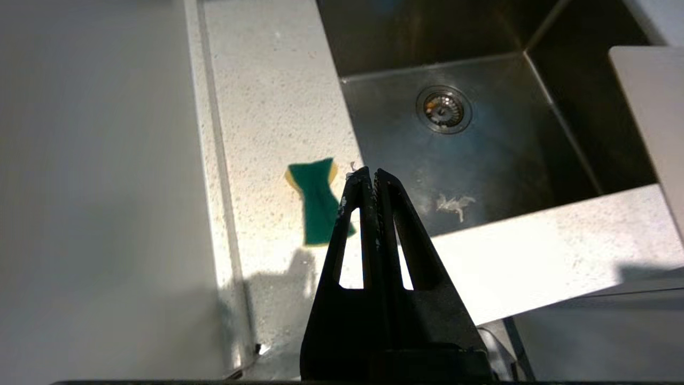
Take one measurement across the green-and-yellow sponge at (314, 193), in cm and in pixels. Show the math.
Actual size ≈ 9.5 cm
Edge pixels: (309, 162), (325, 247)
Size in the image = √((325 − 309)² + (247 − 162)²) = 86 px
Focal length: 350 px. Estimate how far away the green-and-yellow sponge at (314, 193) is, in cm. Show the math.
Distance = focal length × actual size / size in the image = 350 × 9.5 / 86 = 38.7 cm
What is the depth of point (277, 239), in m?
0.370
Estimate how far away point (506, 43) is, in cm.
72.7
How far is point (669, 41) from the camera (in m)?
0.537
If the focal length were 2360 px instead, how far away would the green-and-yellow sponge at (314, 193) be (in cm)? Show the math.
Distance = focal length × actual size / size in the image = 2360 × 9.5 / 86 = 260.7 cm
